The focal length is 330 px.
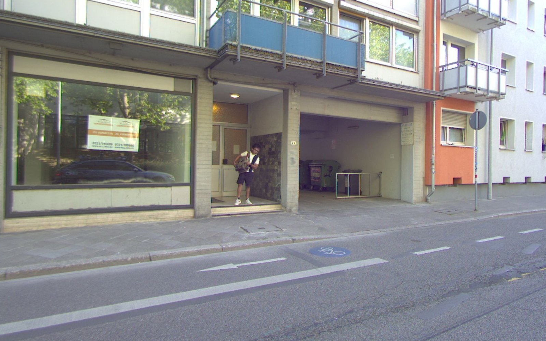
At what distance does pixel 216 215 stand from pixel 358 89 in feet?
18.9

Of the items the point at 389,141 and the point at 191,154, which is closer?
the point at 191,154

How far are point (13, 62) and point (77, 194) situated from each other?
272 cm

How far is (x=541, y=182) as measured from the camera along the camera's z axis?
16.5 meters

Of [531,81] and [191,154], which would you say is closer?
[191,154]

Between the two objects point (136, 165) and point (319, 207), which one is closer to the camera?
point (319, 207)

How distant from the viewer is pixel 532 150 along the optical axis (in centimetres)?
1571

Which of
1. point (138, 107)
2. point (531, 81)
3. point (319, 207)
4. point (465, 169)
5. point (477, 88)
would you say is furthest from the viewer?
point (531, 81)

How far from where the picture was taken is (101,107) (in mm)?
13760

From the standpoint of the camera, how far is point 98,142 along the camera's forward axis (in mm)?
7396

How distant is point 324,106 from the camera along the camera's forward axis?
34.9ft

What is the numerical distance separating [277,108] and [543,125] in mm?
15485

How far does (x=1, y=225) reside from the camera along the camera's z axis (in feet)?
21.6

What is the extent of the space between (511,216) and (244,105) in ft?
29.4

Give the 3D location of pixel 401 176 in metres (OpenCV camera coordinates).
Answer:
(4.79, 0.23, 12.27)

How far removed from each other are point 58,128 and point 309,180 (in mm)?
13479

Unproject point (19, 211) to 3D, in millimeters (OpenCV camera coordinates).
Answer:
(-4936, 774, 6761)

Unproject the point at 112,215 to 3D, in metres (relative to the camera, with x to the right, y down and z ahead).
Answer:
(-3.49, 0.94, 7.48)

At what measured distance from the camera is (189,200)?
8.26 meters

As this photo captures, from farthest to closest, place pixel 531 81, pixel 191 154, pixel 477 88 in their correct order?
pixel 531 81
pixel 477 88
pixel 191 154

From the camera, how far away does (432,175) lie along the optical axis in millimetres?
12158

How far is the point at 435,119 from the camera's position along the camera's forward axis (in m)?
12.2

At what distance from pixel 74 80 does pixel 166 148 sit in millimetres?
4199
